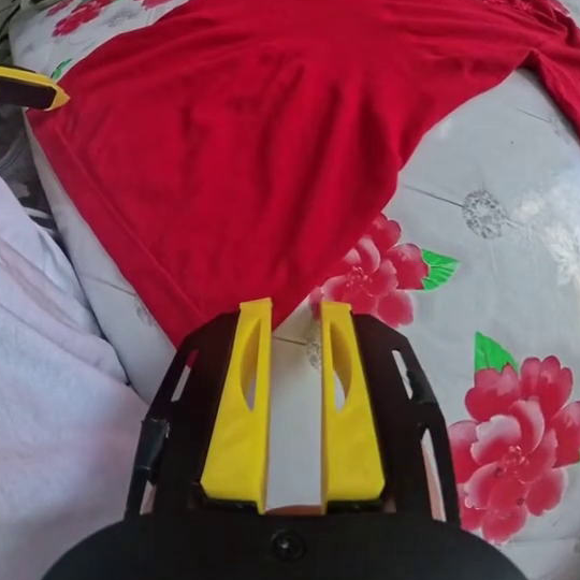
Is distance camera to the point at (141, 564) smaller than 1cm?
no

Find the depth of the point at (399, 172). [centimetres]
about 19.8cm

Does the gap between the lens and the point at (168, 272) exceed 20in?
no

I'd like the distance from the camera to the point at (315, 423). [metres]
about 0.175m

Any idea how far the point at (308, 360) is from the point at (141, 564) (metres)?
about 0.151m

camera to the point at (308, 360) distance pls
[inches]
about 7.1in

